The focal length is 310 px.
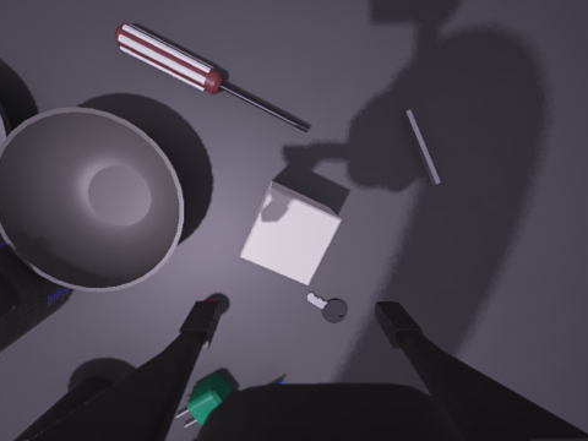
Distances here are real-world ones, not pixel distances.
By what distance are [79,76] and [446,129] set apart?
0.297 meters

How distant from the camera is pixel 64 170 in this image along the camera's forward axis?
241 millimetres

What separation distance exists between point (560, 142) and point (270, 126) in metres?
0.253

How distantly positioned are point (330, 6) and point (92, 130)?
200 millimetres

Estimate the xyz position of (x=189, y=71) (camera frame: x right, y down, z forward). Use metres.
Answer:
(-0.076, -0.108, 0.226)

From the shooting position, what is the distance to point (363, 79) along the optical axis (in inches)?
9.95

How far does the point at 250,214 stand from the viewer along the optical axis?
27.0 centimetres

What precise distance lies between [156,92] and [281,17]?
11.3cm

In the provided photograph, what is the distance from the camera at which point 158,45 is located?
22.2 centimetres

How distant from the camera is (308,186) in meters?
0.268

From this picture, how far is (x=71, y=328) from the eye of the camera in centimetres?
28.2

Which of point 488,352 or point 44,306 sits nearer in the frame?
point 44,306

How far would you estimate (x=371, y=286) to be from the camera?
0.292m

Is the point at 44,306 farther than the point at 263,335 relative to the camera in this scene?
No

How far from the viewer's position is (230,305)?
28.7 cm

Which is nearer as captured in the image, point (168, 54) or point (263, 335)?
point (168, 54)

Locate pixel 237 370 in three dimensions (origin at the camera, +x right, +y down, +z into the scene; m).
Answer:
(-0.055, 0.146, 0.302)
